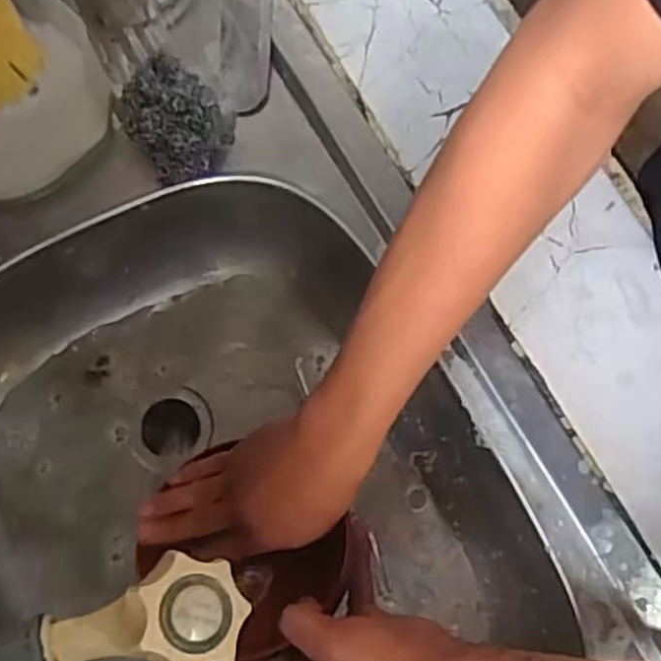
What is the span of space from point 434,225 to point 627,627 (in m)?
0.279

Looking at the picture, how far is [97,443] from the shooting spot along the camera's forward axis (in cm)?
58.8

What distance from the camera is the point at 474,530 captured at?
55.4cm

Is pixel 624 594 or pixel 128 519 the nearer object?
pixel 624 594

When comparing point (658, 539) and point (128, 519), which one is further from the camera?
point (128, 519)

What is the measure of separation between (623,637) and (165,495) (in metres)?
0.300

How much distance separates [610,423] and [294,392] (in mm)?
238

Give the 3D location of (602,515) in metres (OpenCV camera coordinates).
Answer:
(0.169, 0.116, 0.468)

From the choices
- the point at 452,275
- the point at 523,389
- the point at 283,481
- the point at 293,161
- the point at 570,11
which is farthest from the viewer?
the point at 293,161

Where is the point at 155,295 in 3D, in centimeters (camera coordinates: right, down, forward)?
(-14.7, -2.9, 61.5)

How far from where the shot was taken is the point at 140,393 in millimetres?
600

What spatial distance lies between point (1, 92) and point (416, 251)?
33.9 centimetres

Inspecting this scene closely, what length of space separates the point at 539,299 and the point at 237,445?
0.222 meters

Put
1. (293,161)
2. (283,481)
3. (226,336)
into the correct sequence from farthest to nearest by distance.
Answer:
1. (226,336)
2. (293,161)
3. (283,481)

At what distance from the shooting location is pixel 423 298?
1.229ft

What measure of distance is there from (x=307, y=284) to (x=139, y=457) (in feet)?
0.641

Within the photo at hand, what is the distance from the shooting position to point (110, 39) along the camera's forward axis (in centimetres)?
55.6

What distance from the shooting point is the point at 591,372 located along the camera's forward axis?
0.488m

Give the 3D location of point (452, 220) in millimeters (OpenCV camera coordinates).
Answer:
(57, -51, 353)

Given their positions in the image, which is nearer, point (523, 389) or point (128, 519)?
point (523, 389)

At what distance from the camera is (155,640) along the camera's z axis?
11.08 inches

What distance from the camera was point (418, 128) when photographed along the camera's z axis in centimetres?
53.0

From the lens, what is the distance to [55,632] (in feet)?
1.103
